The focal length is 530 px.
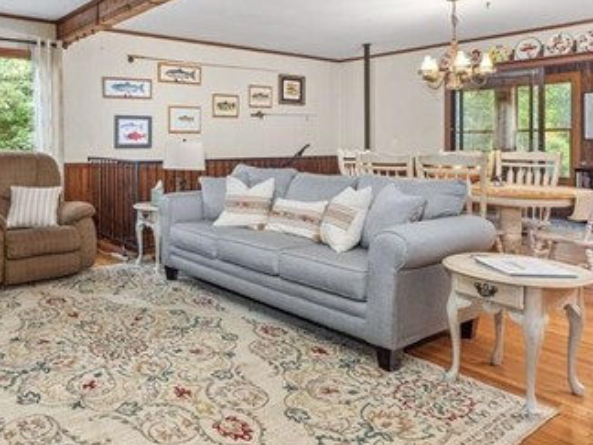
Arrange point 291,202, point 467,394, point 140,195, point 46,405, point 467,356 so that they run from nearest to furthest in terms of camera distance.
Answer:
point 46,405 → point 467,394 → point 467,356 → point 291,202 → point 140,195

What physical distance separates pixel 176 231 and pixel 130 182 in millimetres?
1315

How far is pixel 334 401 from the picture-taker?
248 cm

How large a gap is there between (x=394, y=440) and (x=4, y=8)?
16.1 feet

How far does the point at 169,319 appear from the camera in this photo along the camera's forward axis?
130 inches

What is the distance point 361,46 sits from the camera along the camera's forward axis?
292 inches

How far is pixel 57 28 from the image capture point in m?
5.15

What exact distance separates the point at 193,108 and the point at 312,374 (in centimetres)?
467

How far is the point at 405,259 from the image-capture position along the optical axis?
271 cm

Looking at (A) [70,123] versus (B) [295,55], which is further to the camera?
(B) [295,55]

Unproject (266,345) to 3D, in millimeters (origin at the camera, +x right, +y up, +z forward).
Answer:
(-188, -663, 3027)

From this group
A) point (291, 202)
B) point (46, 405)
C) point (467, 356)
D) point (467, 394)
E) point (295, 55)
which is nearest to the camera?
point (46, 405)

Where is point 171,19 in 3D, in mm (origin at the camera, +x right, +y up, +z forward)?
(-1356, 2213, 5454)

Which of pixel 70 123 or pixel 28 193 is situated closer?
pixel 28 193

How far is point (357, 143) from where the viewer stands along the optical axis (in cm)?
851

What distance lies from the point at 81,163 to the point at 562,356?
15.0ft

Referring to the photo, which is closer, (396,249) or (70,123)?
(396,249)

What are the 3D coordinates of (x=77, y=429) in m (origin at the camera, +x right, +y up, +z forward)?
(-0.86, -0.81, 2.05)

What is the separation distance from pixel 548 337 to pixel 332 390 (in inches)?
63.2

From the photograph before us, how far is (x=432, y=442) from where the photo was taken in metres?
2.24

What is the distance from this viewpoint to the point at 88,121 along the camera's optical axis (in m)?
5.56

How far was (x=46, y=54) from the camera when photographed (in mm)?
4917

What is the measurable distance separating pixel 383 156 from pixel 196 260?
181 centimetres
